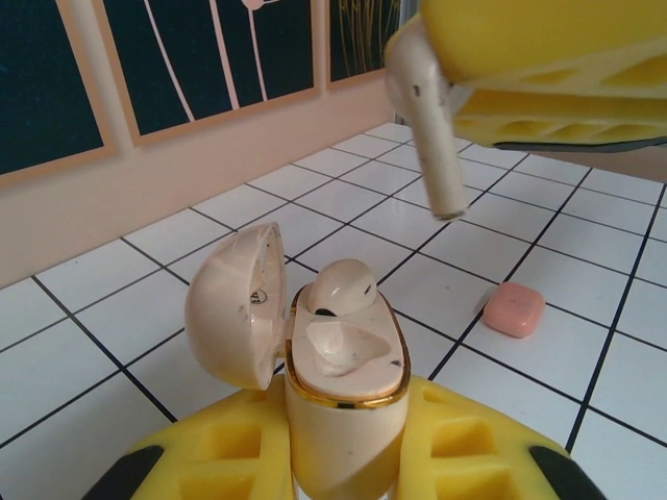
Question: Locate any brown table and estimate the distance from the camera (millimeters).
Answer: I can't tell, because I don't see any brown table.

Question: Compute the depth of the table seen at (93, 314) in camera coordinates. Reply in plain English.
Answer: Close to 391 millimeters.

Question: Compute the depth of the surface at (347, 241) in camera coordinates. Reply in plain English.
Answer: The surface at (347, 241) sits about 493 millimeters away.

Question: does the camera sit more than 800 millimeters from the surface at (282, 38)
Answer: Nope.

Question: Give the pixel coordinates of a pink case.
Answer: (513, 308)

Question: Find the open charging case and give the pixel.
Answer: (343, 365)

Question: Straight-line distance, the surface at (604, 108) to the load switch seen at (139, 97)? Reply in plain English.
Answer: I can't find the load switch in this picture.

